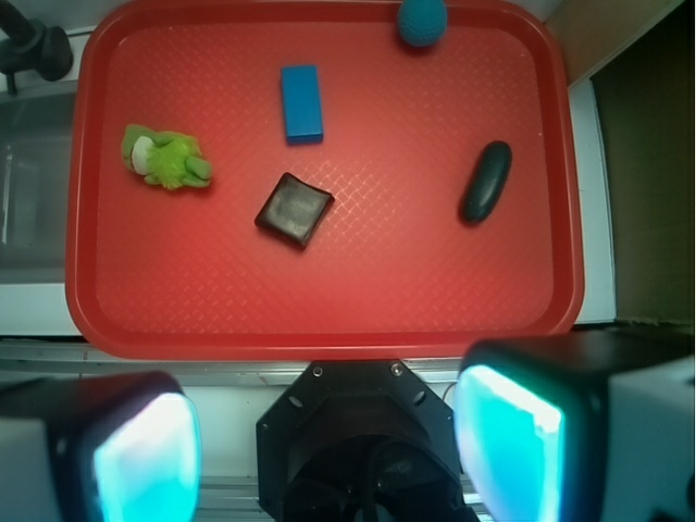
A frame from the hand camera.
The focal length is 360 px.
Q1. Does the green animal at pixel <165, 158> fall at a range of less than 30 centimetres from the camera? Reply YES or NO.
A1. YES

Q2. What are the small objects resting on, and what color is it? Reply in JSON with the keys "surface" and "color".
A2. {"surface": "tray", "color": "red"}

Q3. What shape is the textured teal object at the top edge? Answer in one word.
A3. Sphere

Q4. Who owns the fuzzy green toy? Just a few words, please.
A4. Can't tell from the photo.

